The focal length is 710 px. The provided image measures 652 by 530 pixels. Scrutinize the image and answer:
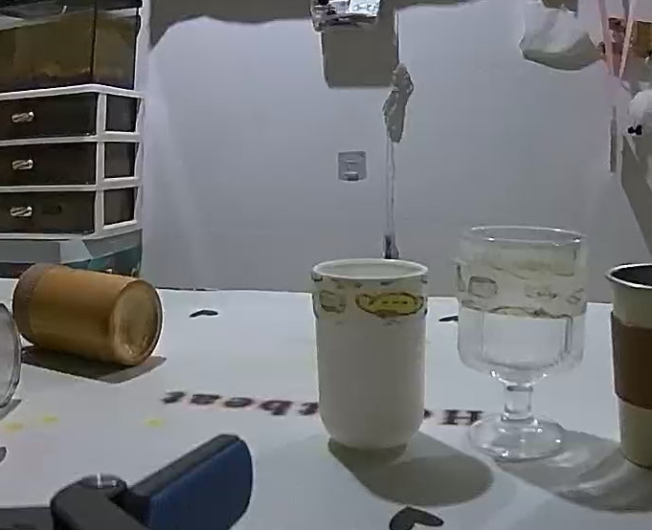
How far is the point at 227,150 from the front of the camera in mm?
1456

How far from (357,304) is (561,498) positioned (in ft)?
0.47

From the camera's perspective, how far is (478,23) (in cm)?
129.2

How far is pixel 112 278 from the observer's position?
0.56 m

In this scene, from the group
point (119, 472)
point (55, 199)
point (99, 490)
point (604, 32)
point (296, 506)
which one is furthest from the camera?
point (55, 199)

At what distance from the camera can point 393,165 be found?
4.522 ft

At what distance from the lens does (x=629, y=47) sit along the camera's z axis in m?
1.21

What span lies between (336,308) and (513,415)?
0.12m

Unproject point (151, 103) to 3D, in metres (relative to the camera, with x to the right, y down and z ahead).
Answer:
(-0.384, -0.339, 1.481)

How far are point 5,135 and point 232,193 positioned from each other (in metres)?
0.50

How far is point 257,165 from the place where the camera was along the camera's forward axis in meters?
1.45

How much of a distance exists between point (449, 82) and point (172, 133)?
0.59m

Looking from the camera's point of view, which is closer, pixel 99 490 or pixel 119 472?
pixel 99 490

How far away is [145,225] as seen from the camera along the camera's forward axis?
152.3 cm

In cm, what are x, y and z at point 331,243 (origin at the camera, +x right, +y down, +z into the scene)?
(1.1, -4.3, 143.2)

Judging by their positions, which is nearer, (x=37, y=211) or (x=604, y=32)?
(x=604, y=32)

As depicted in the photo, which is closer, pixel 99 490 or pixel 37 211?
pixel 99 490

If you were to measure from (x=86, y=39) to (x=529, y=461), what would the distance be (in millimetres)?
1225

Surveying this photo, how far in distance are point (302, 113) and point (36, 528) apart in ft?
4.47

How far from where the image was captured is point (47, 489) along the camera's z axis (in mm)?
349

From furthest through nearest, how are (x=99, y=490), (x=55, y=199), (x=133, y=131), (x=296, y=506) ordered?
1. (x=133, y=131)
2. (x=55, y=199)
3. (x=296, y=506)
4. (x=99, y=490)

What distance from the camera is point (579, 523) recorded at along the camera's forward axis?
29.8 centimetres

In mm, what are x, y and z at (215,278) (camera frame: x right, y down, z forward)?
(-235, 29, 1502)
